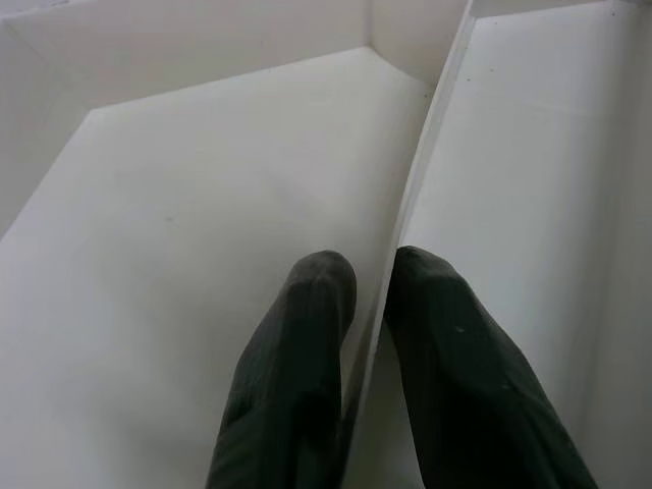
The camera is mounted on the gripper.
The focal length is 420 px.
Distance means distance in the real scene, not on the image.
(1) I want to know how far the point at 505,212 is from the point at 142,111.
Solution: 7.3 inches
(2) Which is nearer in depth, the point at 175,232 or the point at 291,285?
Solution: the point at 291,285
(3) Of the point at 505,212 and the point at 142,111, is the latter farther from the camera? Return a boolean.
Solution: true
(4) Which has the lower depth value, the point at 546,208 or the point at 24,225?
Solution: the point at 546,208
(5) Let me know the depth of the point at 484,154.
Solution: 5.2 inches
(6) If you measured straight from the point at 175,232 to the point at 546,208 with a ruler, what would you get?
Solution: 4.8 inches
